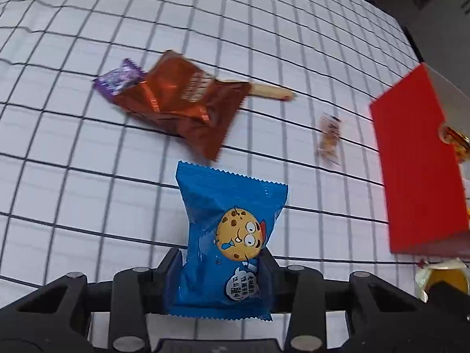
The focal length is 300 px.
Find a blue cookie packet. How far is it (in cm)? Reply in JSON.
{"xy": [229, 236], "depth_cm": 13.6}
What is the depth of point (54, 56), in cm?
23.7
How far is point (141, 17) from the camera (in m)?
0.29
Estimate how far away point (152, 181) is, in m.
0.23
